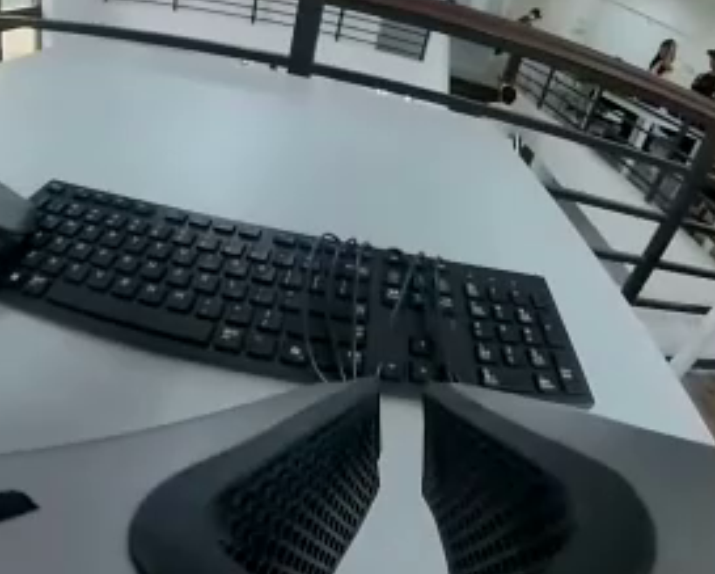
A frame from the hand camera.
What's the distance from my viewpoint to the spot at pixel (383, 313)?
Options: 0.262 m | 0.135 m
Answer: 0.262 m
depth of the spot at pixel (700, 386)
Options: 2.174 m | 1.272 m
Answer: 1.272 m
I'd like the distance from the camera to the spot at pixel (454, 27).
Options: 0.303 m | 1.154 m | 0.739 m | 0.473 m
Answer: 0.739 m
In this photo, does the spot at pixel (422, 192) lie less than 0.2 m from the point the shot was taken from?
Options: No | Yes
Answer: No
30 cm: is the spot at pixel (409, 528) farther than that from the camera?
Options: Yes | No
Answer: No
